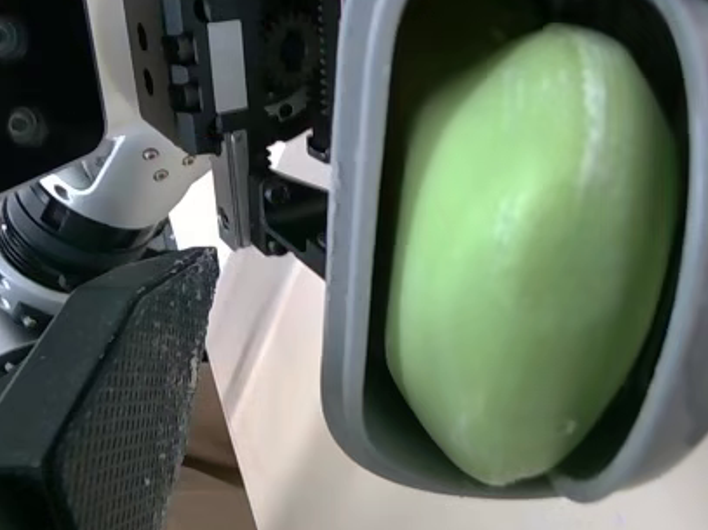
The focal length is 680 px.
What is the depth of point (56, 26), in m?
0.147
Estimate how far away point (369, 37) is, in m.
0.061
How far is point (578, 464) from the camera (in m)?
0.066
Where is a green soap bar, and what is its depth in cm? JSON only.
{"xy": [536, 226], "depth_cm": 5.6}
